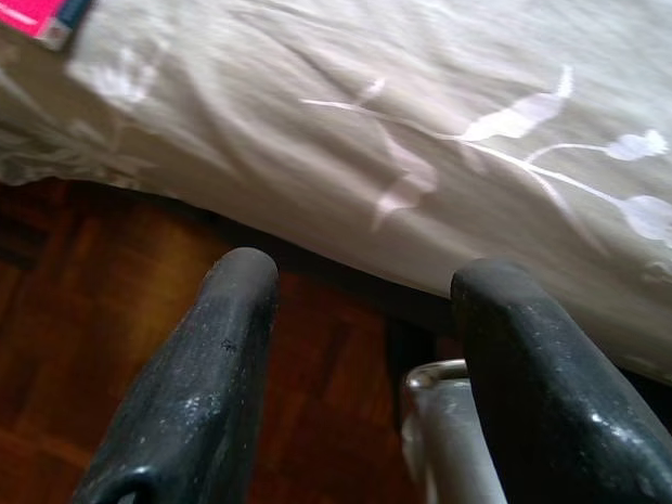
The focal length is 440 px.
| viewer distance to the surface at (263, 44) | 10.4 in |
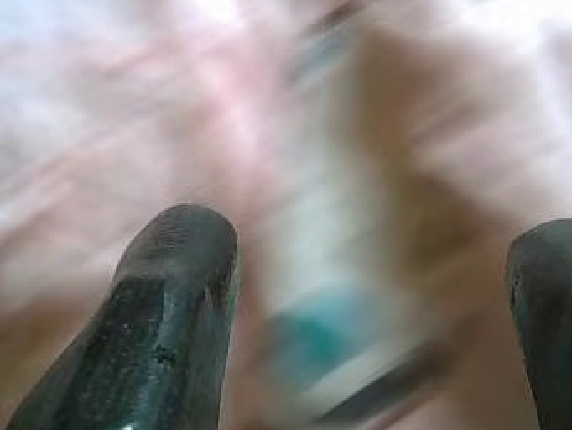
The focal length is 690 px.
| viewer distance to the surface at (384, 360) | 8.5 in |
